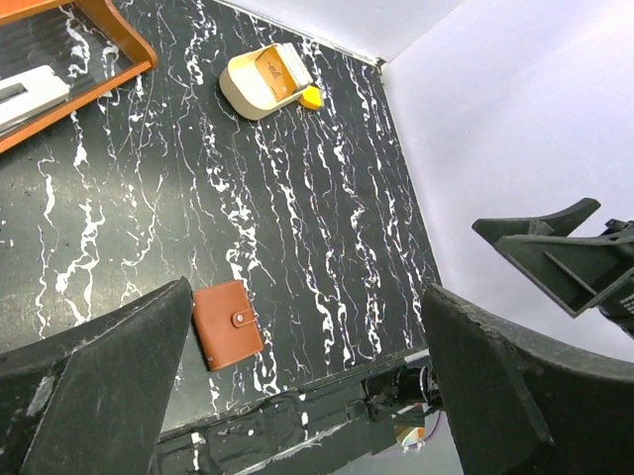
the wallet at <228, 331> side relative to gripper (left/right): Left
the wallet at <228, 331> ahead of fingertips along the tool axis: 15.6 cm
